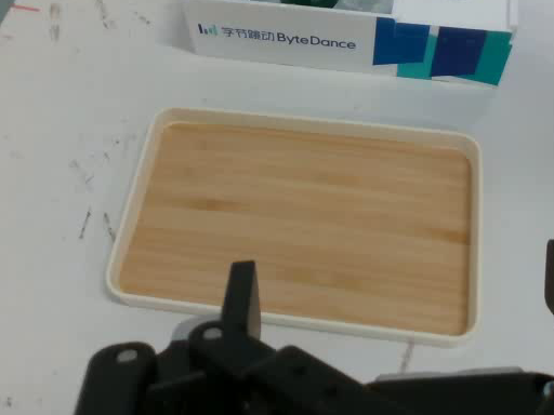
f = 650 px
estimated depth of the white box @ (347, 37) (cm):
59.9
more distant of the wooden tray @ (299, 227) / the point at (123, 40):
point at (123, 40)
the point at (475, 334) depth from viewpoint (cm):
51.1
